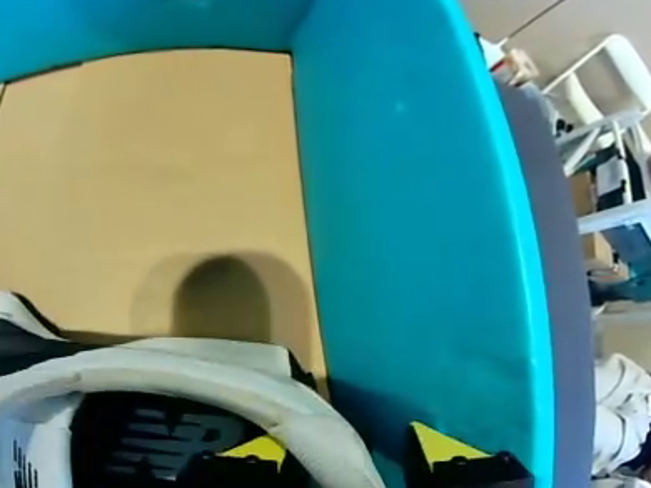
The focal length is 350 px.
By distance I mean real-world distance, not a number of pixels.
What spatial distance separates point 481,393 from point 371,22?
0.142 metres

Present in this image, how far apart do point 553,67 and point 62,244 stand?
2188 mm

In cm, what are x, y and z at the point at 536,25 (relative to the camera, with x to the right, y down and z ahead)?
(105.0, -121.2, 135.0)

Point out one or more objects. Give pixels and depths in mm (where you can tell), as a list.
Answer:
- shoebox [416,219]: 111 mm
- shoe [17,385]

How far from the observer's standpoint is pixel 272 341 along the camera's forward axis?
0.181 m

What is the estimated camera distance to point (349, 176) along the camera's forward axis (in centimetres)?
15.4

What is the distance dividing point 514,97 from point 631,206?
676 millimetres

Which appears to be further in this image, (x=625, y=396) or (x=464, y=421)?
(x=625, y=396)

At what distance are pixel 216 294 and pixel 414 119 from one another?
0.421 ft

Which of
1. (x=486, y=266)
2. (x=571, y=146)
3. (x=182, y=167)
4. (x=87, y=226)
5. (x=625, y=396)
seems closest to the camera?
(x=486, y=266)

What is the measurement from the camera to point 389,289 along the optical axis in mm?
128

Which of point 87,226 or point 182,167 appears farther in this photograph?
point 182,167

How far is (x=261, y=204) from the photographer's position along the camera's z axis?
196 millimetres

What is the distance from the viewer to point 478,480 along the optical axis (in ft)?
0.201

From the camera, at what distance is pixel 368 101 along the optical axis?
0.133m

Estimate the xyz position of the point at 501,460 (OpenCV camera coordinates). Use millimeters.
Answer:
(45, 54, 69)

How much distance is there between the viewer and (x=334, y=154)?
0.545 ft

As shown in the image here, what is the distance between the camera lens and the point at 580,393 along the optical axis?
0.900 feet
